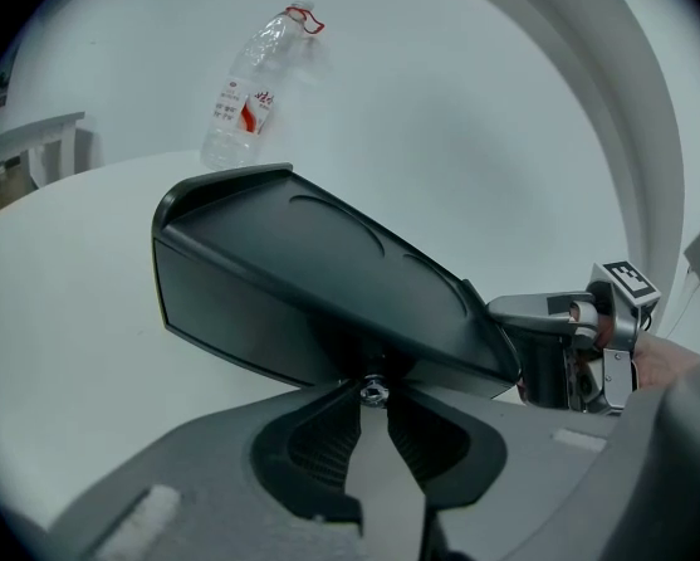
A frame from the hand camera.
Query: Compute the depth of the small round metal knob at 373,390 in camera coordinates.
Options: 9.1 centimeters | 5.8 centimeters | 3.6 centimeters | 2.3 centimeters
Result: 9.1 centimeters
Query: Compute the depth of the surface at 241,350 in camera coordinates.
Options: 9.8 centimeters | 5.4 centimeters | 17.8 centimeters | 32.2 centimeters
Result: 9.8 centimeters
Query: Compute the depth of the surface at 518,140 in camera coordinates.
Options: 45.9 centimeters | 24.0 centimeters
Result: 24.0 centimeters
Query: Compute the depth of the surface at 458,240 in camera coordinates.
Options: 38.1 centimeters | 145.2 centimeters | 19.5 centimeters | 74.3 centimeters
Result: 38.1 centimeters
Query: Compute the depth of the surface at 312,370 in camera coordinates.
Options: 15.4 centimeters | 10.1 centimeters | 35.4 centimeters | 23.3 centimeters
Result: 10.1 centimeters
Query: Compute the depth of the surface at 518,220 in camera coordinates.
Options: 32.3 centimeters | 81.2 centimeters | 51.2 centimeters
Result: 32.3 centimeters
Query: From where this photo was taken, how far away is the surface at 483,135?
Options: 12.5 centimeters | 25.7 centimeters
Result: 25.7 centimeters
